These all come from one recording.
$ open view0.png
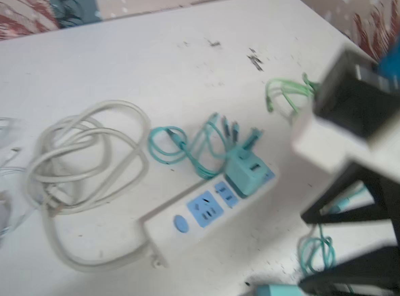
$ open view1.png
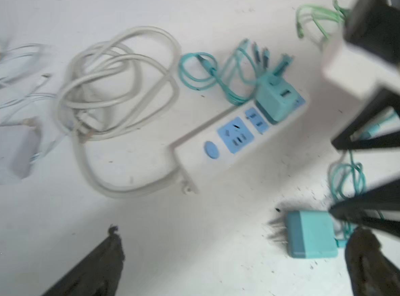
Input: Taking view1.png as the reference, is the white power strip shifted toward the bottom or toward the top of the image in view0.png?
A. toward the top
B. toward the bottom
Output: B
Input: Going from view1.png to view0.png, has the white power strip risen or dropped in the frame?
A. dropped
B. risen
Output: A
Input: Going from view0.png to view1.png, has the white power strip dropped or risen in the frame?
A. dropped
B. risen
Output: B
